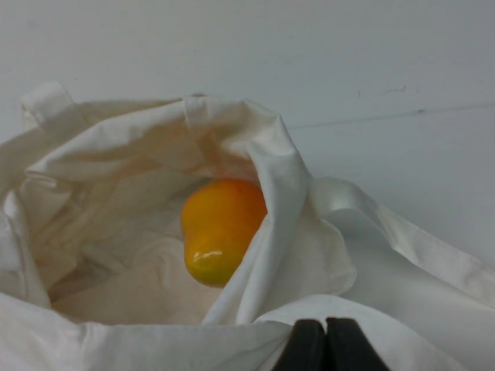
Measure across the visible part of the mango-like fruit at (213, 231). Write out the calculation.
Real span ≈ 7.6 cm
Edges: (191, 274), (241, 179)
Apparent span = sqrt((241 - 191)^2 + (274 - 179)^2) = 107 px
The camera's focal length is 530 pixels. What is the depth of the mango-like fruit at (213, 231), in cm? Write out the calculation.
Depth = focal length * real span / apparent span = 530 * 7.6 / 107 = 37.6 cm
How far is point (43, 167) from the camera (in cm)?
33.5
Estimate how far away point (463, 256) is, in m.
0.368
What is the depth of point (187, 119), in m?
0.335
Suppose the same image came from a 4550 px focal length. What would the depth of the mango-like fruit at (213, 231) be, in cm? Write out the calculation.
Depth = focal length * real span / apparent span = 4550 * 7.6 / 107 = 323.2 cm
